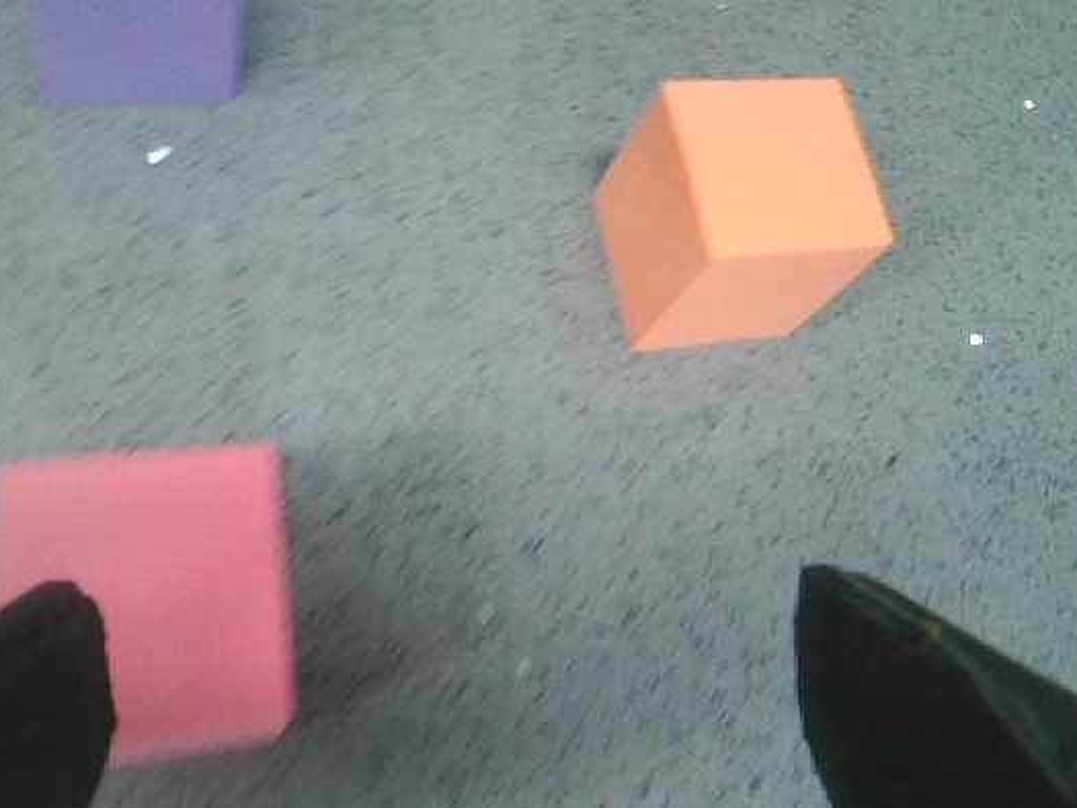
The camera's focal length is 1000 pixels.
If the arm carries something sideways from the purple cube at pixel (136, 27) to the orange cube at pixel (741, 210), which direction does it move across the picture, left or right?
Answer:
right
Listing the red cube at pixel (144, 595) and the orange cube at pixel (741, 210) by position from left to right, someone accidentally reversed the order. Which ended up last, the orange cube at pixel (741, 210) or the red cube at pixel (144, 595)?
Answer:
the red cube
